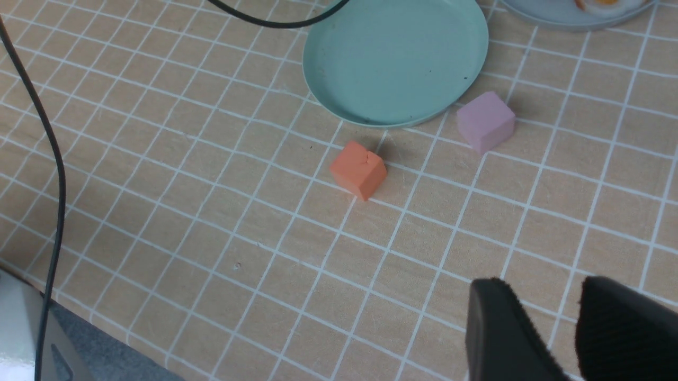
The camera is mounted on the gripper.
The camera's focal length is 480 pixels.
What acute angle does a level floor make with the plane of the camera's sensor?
28 degrees
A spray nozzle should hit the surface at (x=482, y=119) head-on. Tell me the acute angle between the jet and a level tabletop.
90 degrees
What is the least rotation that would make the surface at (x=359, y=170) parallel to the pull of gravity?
87 degrees
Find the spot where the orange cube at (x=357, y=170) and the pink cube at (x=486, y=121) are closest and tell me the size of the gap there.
7 cm
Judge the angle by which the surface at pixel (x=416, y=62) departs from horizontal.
0 degrees
